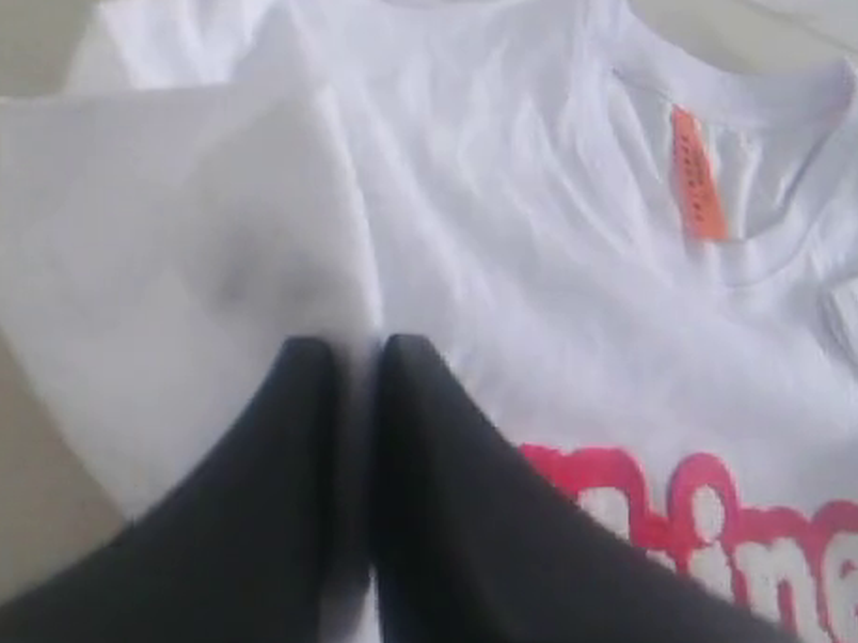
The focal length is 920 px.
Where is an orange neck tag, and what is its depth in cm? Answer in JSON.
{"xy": [689, 162], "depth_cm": 35.3}
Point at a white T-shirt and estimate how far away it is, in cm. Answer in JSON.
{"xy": [747, 397], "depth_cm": 33.1}
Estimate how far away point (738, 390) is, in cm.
32.8
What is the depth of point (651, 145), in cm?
34.6
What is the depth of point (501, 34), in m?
0.307
